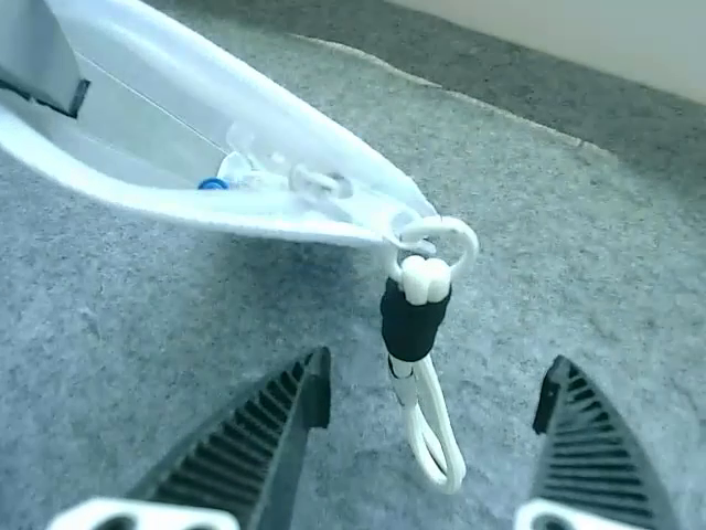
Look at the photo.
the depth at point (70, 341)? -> Estimated at 10.3 in.
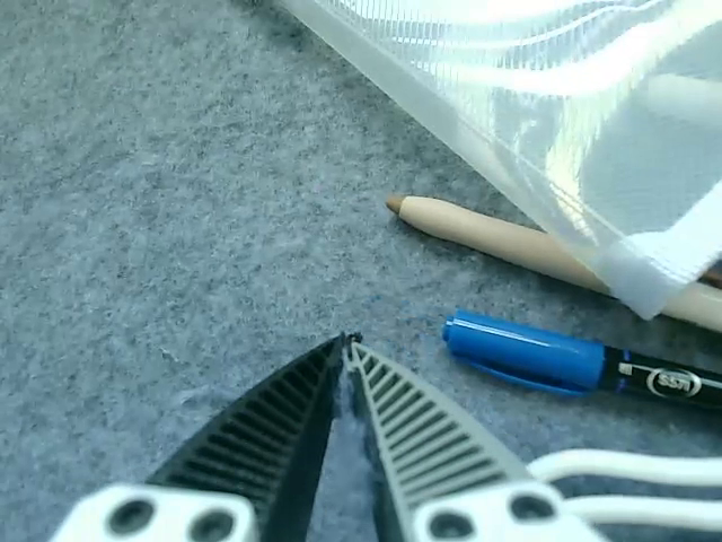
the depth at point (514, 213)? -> Estimated at 6.1 in.
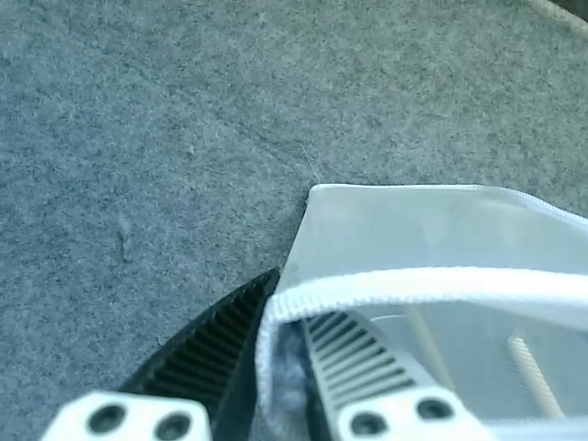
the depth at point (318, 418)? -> Estimated at 3.2 in.
